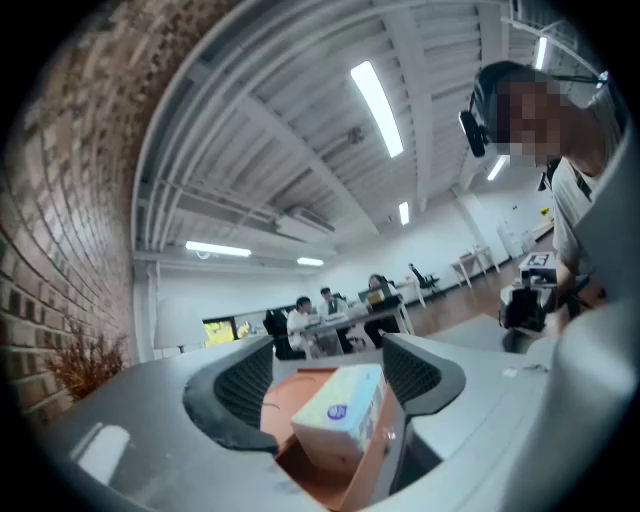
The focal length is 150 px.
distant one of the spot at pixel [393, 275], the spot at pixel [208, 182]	The spot at pixel [393, 275].
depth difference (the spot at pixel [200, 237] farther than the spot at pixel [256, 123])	5 feet.
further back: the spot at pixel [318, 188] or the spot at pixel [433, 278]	The spot at pixel [433, 278].
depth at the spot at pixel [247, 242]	11 feet.
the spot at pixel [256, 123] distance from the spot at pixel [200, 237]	8 feet.
